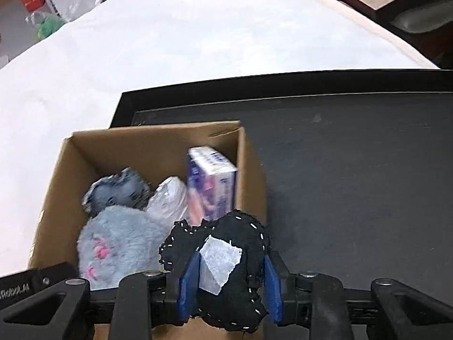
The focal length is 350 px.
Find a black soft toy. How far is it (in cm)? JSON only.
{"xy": [223, 268], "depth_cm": 12.3}
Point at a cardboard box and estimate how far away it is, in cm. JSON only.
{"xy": [59, 183], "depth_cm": 26.0}
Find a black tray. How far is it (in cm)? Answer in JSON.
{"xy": [388, 183], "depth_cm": 30.7}
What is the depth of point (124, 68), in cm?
48.1
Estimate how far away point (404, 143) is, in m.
0.321
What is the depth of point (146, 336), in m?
0.065
